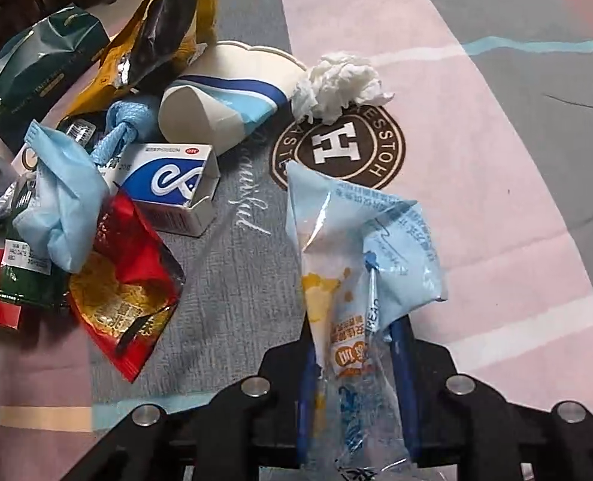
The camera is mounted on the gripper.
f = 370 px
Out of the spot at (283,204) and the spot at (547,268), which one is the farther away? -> The spot at (283,204).
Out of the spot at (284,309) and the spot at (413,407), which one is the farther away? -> The spot at (284,309).
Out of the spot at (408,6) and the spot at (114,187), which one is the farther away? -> The spot at (408,6).
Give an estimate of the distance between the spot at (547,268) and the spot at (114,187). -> 25.3 centimetres.
